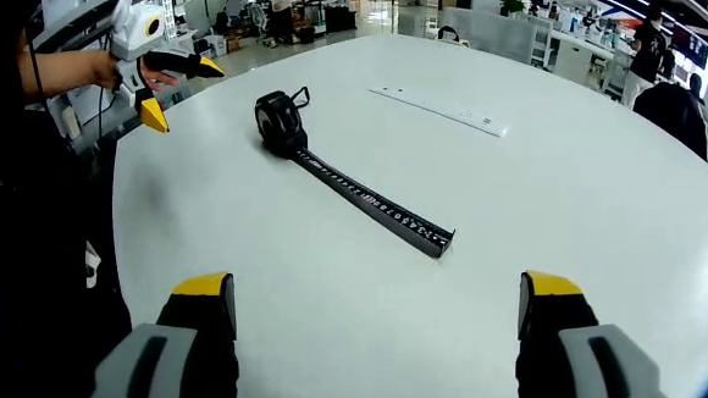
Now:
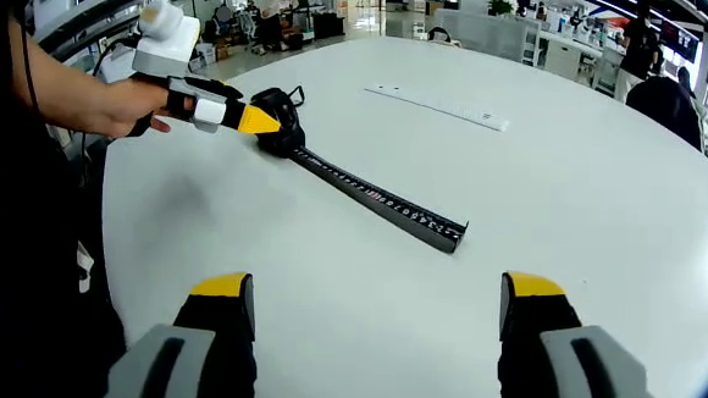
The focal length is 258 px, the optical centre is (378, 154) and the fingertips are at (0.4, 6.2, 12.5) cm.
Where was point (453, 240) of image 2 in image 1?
[439, 246]
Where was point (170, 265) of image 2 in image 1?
[175, 260]
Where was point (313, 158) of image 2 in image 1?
[314, 160]
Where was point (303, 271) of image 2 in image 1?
[298, 270]
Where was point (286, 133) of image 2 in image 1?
[289, 136]
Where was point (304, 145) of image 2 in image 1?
[306, 147]
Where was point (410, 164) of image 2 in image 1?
[407, 169]
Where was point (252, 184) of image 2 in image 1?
[255, 185]
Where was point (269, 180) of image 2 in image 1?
[271, 180]
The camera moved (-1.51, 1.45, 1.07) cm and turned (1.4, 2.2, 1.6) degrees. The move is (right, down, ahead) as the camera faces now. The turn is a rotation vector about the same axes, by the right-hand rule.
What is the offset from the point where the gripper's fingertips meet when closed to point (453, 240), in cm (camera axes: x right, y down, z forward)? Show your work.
In image 1: (439, 246)
Lens distortion: small
With the camera's turn undone = (439, 246) rotated by (-1.4, -2.2, -1.6) degrees = (432, 251)
Parallax in x = 432 − 453 = -21 px
Pixels from centre = 432 − 378 = 54 px
Depth = (focal length × move right − pixels from centre × move ahead) ÷ parallax = (258 × (-1.51) − 54 × 1.07) ÷ (-21) = (-389.58 − 57.78) ÷ (-21) = -447.36 ÷ (-21) = 21.3 cm
Right of the camera ≈ 6.6 cm
Down from the camera ≈ 7.6 cm
From the fingertips = (right, down, depth) − fingertips = (6.6, 7.6, 21.3) − (0.4, 6.2, 12.5) = (6.2, 1.4, 8.8) cm
Is that point where the fingertips would close? no
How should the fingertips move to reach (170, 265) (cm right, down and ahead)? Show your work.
In image 1: (175, 260)
Lens distortion: too large to triangulate
Estimated depth ≈ 18.6 cm
Right of the camera ≈ -21.9 cm
Down from the camera ≈ 11.6 cm
From the fingertips = (right, down, depth) − fingertips = (-21.9, 11.6, 18.6) − (0.4, 6.2, 12.5) = (-22.3, 5.4, 6.1) cm
Is that point where the fingertips would close? no
